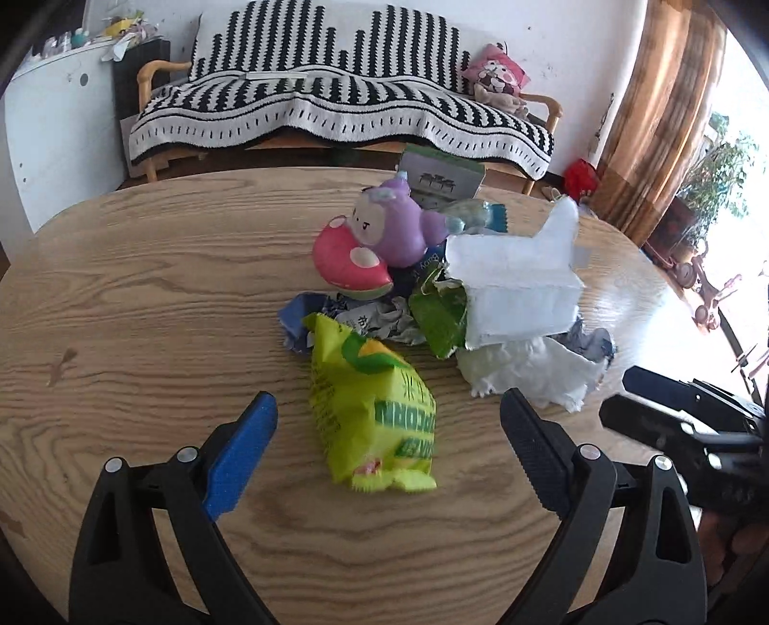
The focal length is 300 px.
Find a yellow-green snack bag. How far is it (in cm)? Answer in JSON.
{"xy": [371, 413], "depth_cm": 10.7}
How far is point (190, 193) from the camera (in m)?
0.278
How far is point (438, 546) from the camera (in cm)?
11.9
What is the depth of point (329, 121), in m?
0.777
